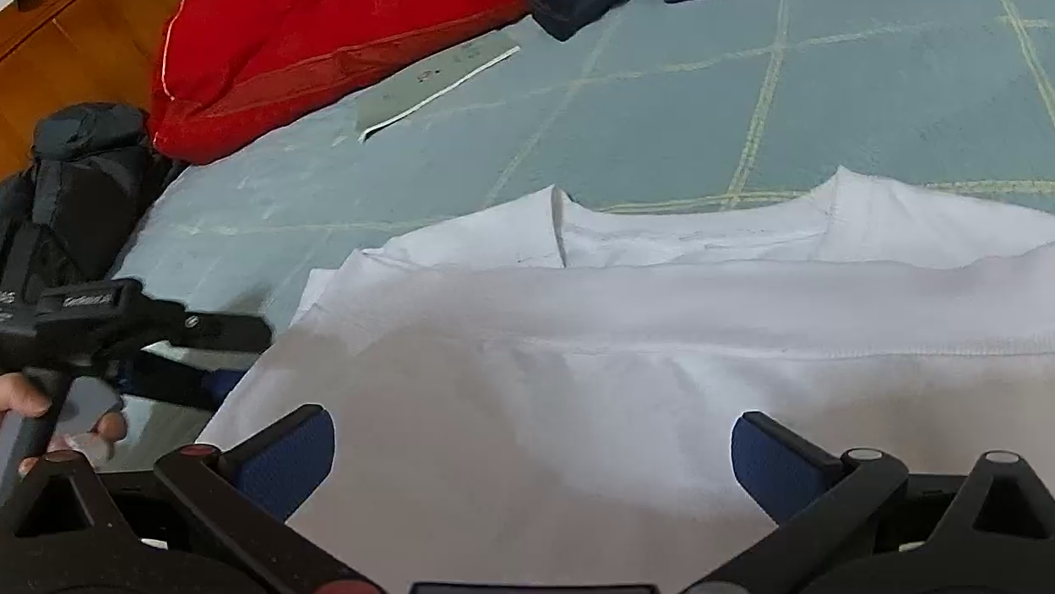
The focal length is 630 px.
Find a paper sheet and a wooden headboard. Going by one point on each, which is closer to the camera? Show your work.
Paper sheet: pixel (437, 84), depth ~ 61.6 cm
Wooden headboard: pixel (50, 51), depth ~ 100.9 cm
Compare the depths: 61.6 < 100.9
Answer: paper sheet
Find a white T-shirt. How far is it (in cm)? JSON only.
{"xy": [725, 364], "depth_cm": 18.1}
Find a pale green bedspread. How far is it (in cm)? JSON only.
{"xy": [894, 84], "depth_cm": 27.9}
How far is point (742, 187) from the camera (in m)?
0.28
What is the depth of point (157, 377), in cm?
29.8
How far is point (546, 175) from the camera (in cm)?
37.2
